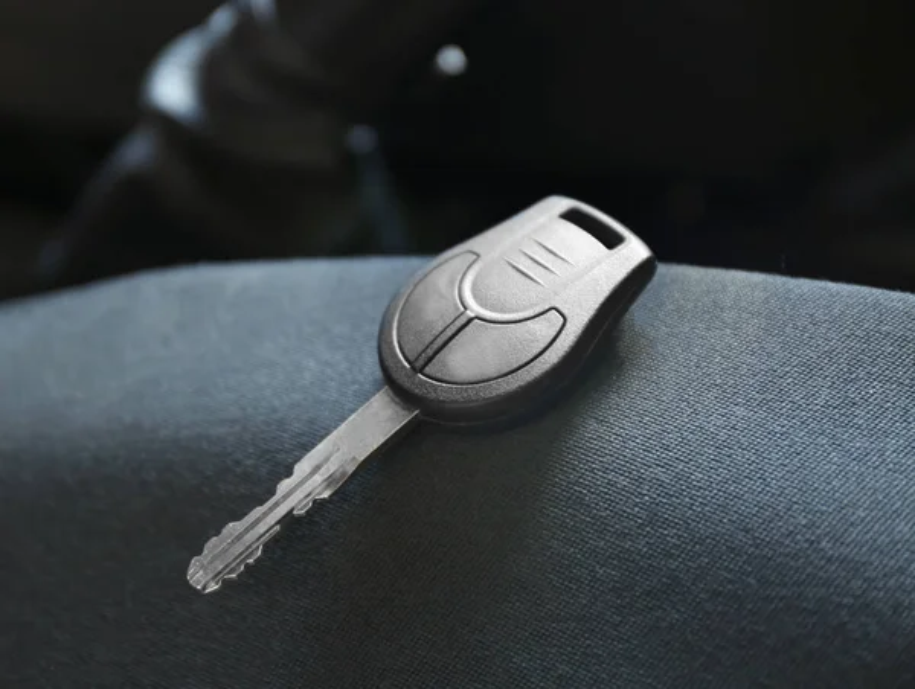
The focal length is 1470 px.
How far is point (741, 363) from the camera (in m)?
0.224
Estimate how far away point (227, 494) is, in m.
0.234
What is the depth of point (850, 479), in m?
0.207
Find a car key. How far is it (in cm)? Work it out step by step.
Pixel: (467, 348)
Opposite edges: (188, 576), (618, 224)
Size in the image = sqrt((618 - 188)^2 + (576 - 224)^2) = 556 px
Actual size: about 8.5 cm
Distance = focal length * actual size / size in the image = 1470 * 8.5 / 556 = 22.5 cm
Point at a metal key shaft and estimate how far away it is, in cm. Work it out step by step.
Pixel: (304, 488)
Opposite edges: (191, 583), (401, 403)
Size in the image = sqrt((401 - 191)^2 + (583 - 403)^2) = 277 px
Actual size: about 4.2 cm
Distance = focal length * actual size / size in the image = 1470 * 4.2 / 277 = 22.3 cm
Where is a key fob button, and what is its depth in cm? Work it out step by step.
Pixel: (493, 349)
Opposite edges: (423, 374), (565, 322)
Size in the image = sqrt((565 - 423)^2 + (374 - 322)^2) = 151 px
Actual size: about 2.3 cm
Distance = focal length * actual size / size in the image = 1470 * 2.3 / 151 = 22.4 cm
